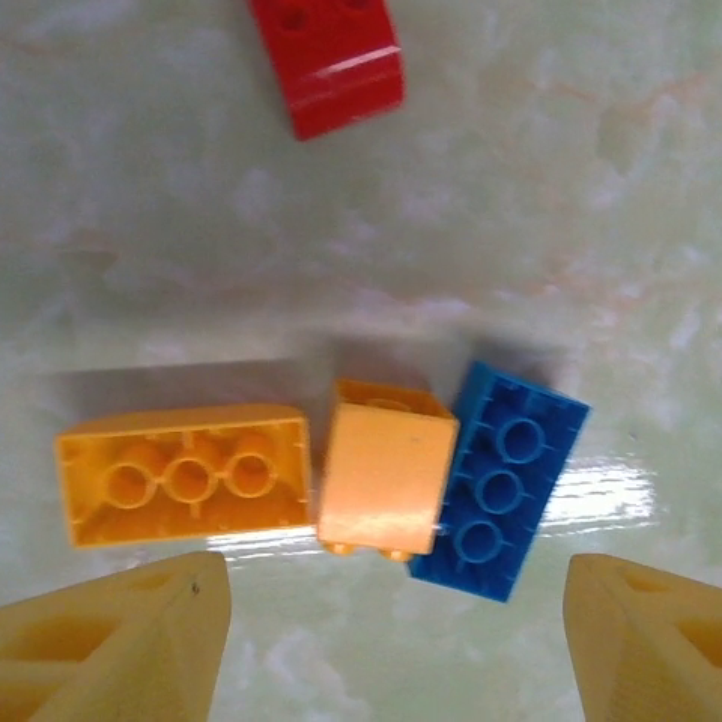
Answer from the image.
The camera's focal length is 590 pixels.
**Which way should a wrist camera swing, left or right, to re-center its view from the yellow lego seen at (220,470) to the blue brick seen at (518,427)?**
right

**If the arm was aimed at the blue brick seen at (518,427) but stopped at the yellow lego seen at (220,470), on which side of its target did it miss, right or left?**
left

